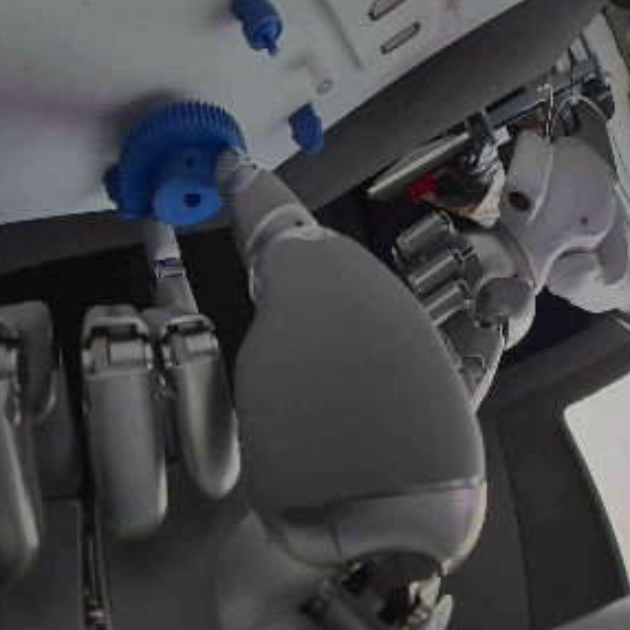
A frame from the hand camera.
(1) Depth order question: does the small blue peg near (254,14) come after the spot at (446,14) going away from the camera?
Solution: no
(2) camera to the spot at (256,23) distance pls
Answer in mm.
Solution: The spot at (256,23) sits 77 mm from the camera.
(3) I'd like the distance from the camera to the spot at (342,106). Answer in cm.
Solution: Relative to the camera, the spot at (342,106) sits at a depth of 20.7 cm.
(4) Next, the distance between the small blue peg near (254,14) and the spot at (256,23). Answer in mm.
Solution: A straight line from the small blue peg near (254,14) to the spot at (256,23) would be 3 mm long.
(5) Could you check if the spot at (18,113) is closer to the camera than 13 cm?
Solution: yes
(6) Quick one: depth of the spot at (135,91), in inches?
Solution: The range from the camera to the spot at (135,91) is 3.4 in.
